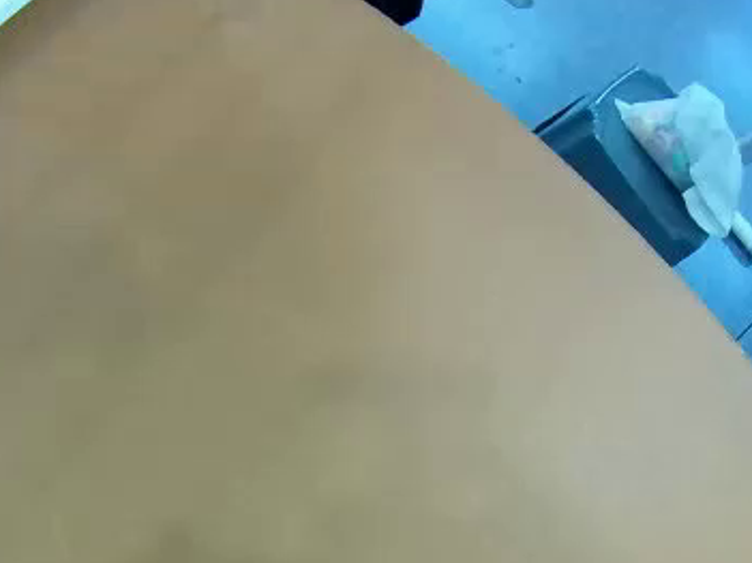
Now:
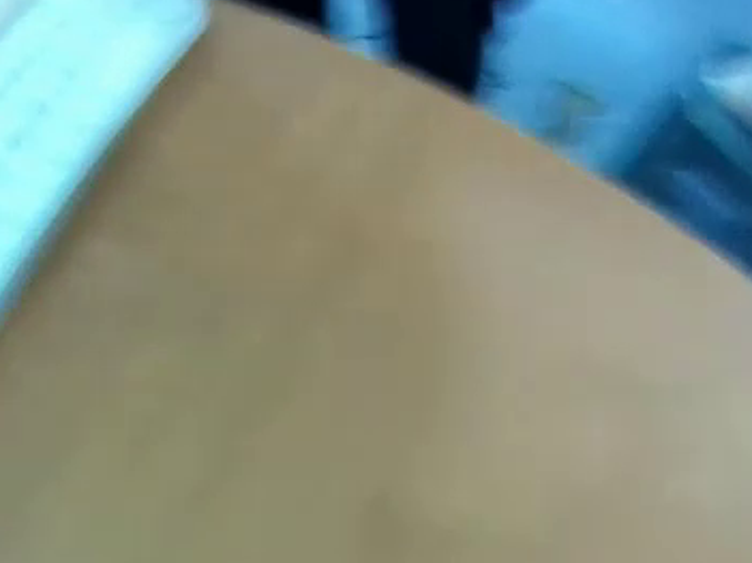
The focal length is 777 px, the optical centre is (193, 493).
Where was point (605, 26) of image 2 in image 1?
[505, 36]
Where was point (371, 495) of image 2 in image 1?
[274, 463]
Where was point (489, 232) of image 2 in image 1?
[433, 187]
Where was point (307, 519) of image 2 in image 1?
[196, 483]
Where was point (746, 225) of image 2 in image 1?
hidden
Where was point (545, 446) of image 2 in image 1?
[472, 431]
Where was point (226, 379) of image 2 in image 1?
[114, 303]
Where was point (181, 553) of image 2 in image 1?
[37, 509]
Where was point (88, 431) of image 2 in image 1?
out of view
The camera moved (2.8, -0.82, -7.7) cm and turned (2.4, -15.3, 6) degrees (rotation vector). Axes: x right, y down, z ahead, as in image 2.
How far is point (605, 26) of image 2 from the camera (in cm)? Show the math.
Same point in image 1: (505, 36)
Lens distortion: too large to triangulate
Depth by eye ~ 123.1 cm
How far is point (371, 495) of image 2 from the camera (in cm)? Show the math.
Same point in image 1: (274, 463)
Lens distortion: small
Without the rotation = (274, 463) rotated by (-2.4, 15.3, -6) degrees = (492, 475)
Parallax in x = 492 - 371 = 121 px
Pixels from centre = 492 - 193 = 299 px
Depth = (focal length * move right - pixels from centre * move ahead) / parallax = (777 * 2.8 - 299 * (-7.7)) / 121 = (2175.6 - (-2302.3)) / 121 = 4477.9 / 121 = 37.0 cm
